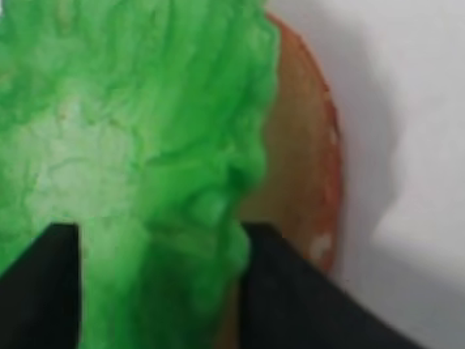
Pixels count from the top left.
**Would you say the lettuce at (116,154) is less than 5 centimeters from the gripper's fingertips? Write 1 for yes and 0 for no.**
1

